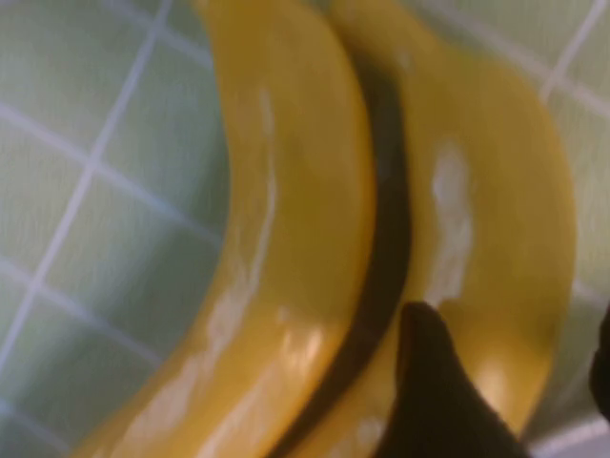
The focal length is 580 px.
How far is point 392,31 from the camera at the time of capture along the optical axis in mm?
144

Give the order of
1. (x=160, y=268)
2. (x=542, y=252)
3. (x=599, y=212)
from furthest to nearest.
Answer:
(x=160, y=268), (x=599, y=212), (x=542, y=252)

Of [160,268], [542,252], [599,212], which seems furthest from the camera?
[160,268]

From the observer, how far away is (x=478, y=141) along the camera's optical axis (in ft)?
0.436

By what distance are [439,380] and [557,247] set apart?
0.220ft

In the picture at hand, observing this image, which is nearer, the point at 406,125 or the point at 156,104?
the point at 406,125

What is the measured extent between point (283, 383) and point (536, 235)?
0.227 feet

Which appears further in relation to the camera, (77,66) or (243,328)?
(77,66)

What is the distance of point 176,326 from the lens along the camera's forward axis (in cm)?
18.0

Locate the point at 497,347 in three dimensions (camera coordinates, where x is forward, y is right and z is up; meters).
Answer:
(0.135, 0.045, -0.025)

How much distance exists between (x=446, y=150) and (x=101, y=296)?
11.3cm

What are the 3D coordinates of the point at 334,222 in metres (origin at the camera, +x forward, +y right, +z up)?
(0.135, 0.007, 0.004)

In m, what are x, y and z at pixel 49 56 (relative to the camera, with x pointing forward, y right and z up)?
(0.167, -0.073, 0.053)

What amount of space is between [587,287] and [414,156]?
0.064 meters

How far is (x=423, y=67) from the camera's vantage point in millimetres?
139

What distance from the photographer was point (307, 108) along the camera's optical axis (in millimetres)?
133

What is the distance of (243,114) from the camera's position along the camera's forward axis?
138mm

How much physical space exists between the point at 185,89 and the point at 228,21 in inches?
1.31

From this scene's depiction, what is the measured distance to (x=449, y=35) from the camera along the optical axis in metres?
0.152

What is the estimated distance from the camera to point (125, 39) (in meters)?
0.163

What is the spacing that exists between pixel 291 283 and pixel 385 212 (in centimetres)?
3.8

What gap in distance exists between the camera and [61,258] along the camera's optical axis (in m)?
0.180
